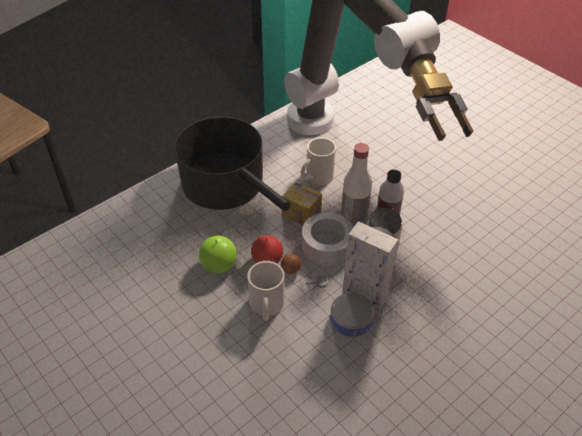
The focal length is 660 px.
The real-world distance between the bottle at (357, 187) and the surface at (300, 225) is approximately 0.2 metres.
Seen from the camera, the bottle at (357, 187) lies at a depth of 1.4 metres.
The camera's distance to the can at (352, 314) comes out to 1.3 metres.
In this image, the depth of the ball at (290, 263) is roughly 1.4 metres.
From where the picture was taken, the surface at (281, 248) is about 1.4 metres away.
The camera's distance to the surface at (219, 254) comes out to 1.3 metres.
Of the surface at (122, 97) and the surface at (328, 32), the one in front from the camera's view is the surface at (328, 32).
